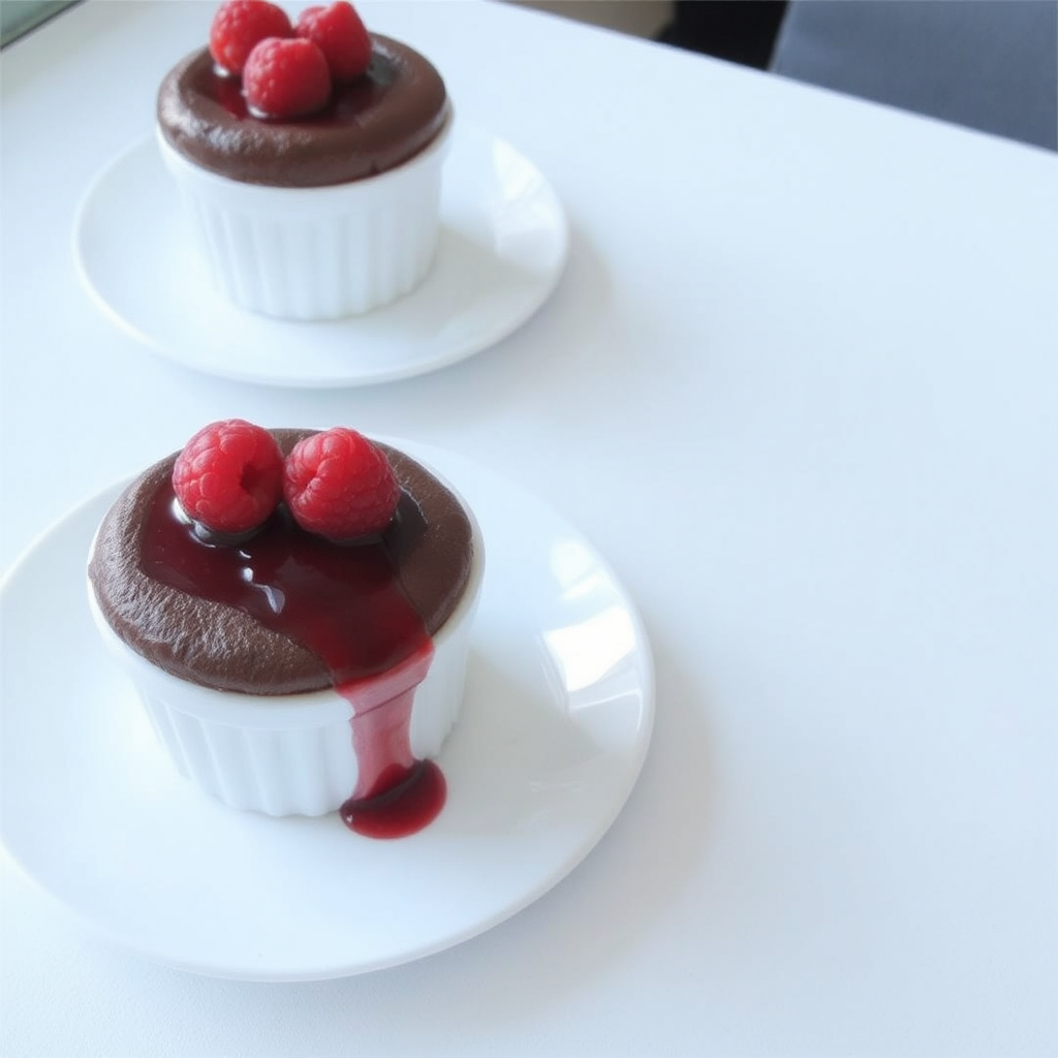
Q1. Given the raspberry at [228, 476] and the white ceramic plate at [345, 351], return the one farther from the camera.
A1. The white ceramic plate

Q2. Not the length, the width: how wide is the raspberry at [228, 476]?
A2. Approximately 2.4 cm

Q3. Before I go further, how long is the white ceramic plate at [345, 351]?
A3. Approximately 14.4 cm

